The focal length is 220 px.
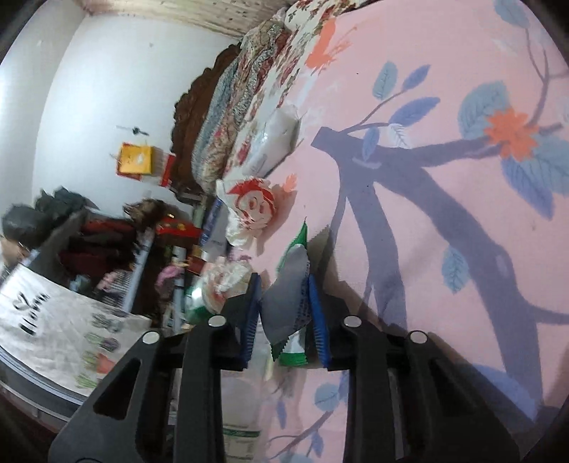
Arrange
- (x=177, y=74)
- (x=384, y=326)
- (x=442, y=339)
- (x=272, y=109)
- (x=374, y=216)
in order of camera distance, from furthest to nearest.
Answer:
1. (x=177, y=74)
2. (x=272, y=109)
3. (x=374, y=216)
4. (x=384, y=326)
5. (x=442, y=339)

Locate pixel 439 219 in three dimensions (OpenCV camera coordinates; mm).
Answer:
(68, -4, 78)

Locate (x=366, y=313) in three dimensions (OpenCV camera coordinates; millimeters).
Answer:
(42, 43, 100)

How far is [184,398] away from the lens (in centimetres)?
4.1

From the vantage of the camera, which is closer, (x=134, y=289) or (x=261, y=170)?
(x=261, y=170)

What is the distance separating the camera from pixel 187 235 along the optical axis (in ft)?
6.567

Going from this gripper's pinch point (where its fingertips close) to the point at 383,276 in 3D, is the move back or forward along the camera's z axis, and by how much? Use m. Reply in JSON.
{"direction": "back", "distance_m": 0.031}

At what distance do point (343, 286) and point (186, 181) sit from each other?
2351 millimetres

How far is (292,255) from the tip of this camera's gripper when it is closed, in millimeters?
21

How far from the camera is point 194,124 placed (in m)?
1.933

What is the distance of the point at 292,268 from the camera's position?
0.402 ft

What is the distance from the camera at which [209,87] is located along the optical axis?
180.5 cm

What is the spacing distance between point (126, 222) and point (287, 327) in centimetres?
224.9

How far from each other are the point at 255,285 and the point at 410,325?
0.254 feet

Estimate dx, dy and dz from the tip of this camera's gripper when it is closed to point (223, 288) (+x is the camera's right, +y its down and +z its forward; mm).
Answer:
(-56, 18, 61)

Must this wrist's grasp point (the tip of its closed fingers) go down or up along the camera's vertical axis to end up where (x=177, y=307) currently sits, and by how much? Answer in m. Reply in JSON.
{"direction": "down", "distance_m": 0.514}

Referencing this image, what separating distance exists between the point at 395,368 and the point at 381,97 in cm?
16.4

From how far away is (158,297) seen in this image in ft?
4.798

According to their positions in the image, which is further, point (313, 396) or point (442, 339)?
point (313, 396)

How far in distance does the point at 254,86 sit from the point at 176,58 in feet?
4.462

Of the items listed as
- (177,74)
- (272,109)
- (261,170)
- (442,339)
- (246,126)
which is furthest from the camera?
(177,74)

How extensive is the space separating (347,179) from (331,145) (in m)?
0.048

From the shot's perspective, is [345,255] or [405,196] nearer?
[405,196]

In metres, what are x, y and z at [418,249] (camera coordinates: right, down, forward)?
(0.060, 0.009, 0.085)

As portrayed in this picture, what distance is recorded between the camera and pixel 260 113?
874mm

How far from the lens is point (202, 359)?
5.6cm

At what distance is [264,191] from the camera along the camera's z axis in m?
0.208
